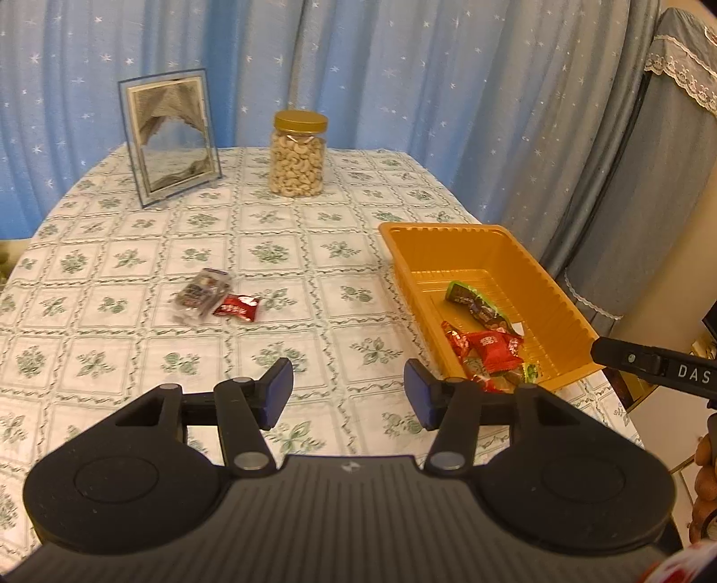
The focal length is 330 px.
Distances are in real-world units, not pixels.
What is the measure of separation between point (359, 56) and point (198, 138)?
1.598 feet

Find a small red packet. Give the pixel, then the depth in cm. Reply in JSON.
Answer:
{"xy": [238, 308], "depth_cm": 34.7}

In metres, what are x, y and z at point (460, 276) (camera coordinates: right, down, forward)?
(0.161, -0.010, 0.469)

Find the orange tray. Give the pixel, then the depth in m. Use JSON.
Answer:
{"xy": [466, 240], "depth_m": 0.461}

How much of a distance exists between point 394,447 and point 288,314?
0.605 feet

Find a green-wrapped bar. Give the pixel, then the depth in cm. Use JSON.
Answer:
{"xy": [477, 307], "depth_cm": 38.8}

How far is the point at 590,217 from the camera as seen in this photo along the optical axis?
1.110 m

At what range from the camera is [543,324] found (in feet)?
1.259

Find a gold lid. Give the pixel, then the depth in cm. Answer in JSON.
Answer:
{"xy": [301, 121], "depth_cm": 50.0}

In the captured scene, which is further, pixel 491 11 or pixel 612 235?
pixel 612 235

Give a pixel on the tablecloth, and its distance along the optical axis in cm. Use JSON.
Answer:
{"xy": [135, 359], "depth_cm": 28.5}

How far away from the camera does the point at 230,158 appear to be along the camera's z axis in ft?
2.256

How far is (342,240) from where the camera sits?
48.7 centimetres

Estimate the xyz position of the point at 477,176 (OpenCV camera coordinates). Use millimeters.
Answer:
(413, -348, 994)

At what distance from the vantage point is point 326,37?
2.114 ft

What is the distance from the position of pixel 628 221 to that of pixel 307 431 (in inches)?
50.70

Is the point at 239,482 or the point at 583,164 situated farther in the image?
the point at 583,164

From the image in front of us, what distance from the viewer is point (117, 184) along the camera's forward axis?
538mm

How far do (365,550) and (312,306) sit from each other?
34.8 centimetres

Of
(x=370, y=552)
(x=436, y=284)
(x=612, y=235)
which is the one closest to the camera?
(x=370, y=552)

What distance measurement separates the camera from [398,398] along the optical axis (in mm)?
307

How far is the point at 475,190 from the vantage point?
102.1 cm
